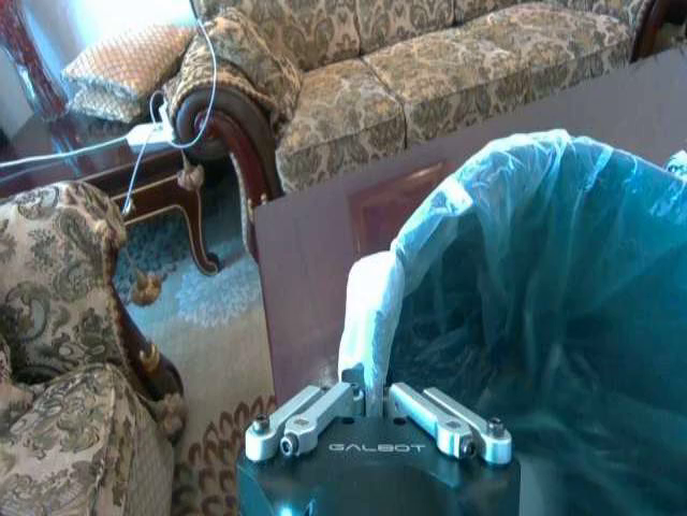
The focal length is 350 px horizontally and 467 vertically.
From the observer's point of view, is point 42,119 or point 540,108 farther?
point 42,119

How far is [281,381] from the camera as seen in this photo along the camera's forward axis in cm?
61.1

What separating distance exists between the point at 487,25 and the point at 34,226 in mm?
1875

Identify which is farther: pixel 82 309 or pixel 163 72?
pixel 163 72

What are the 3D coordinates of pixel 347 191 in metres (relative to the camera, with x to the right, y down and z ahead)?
(-0.008, -0.142, 0.946)

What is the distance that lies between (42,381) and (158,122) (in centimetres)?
85.2

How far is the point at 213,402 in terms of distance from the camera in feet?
3.910

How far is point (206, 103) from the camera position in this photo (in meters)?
1.191

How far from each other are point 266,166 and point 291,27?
2.092ft

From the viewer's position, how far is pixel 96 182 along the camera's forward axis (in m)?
1.265

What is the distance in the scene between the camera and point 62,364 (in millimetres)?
800

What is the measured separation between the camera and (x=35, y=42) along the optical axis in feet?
5.657

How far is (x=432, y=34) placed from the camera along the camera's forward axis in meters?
1.768

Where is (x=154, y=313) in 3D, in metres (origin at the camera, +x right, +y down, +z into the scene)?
(-0.836, 0.164, 1.475)

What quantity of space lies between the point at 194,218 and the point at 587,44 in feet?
5.532

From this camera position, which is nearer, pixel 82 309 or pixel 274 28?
pixel 82 309

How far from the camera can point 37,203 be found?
0.800m
